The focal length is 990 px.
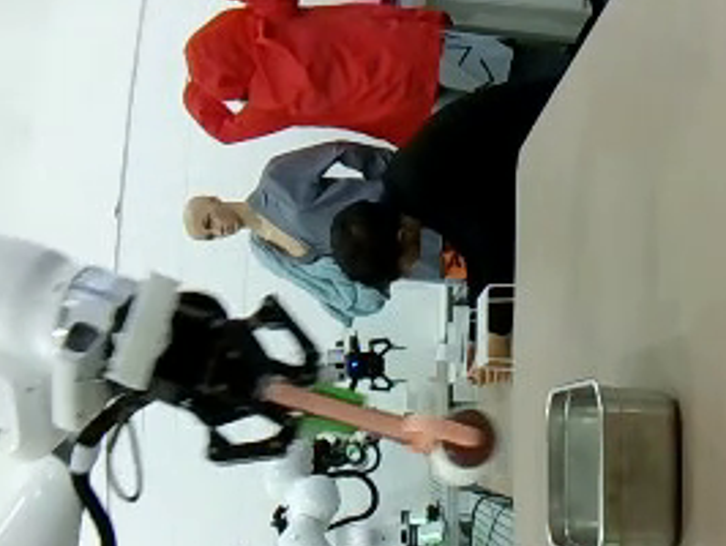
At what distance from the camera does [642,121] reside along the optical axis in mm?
726

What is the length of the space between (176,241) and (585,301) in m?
4.152

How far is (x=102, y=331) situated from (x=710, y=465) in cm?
41.3

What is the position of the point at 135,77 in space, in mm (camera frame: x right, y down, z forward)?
(-1183, -987, 4919)

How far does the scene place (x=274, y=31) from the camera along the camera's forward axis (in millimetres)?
3365

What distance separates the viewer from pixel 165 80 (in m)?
4.933

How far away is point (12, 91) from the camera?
4.857 metres

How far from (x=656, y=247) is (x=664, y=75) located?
0.412ft

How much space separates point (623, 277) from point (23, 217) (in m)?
4.496

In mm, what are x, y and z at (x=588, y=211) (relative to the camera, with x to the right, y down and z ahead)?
(205, -57, 887)

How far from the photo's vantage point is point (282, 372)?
2.369 ft

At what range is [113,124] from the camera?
4905mm

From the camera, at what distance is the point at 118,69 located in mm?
4933

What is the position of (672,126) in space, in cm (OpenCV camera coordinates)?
(21.2, -10.3, 65.6)

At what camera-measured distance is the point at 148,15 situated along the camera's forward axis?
4.947 m

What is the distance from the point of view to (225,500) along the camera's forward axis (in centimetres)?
487.6

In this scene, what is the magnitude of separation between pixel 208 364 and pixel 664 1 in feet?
1.378
